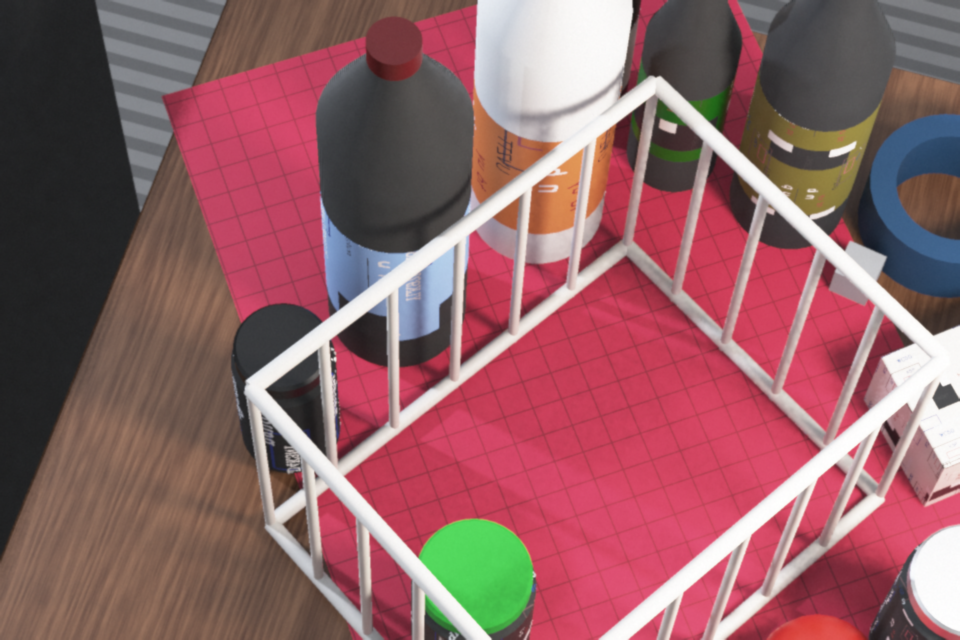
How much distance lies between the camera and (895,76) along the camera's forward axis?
160.9 centimetres

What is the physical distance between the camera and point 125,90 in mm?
2384

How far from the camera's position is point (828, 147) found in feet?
4.69

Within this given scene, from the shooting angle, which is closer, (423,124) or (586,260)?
(423,124)

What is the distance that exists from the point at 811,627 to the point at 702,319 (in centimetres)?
23.4

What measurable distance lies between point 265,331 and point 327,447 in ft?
0.29

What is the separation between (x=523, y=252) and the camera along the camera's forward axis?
1.40m

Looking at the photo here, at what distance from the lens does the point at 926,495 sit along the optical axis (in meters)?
1.46

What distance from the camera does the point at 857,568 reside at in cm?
145.1

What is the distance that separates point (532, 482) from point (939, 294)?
0.29 metres

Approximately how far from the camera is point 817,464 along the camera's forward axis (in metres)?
1.25

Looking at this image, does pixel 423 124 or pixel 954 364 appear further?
pixel 954 364

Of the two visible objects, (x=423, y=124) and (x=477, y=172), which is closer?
(x=423, y=124)

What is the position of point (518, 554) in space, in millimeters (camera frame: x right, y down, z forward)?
(22, 132, 1334)

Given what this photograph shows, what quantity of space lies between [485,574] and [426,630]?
50mm

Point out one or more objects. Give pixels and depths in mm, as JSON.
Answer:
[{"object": "bottle", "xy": [393, 187], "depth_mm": 1294}, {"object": "jar", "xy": [480, 580], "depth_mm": 1327}]

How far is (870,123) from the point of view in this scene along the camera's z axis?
1433 mm

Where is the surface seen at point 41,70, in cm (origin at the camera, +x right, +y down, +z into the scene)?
(-32.8, -18.6, 177.4)
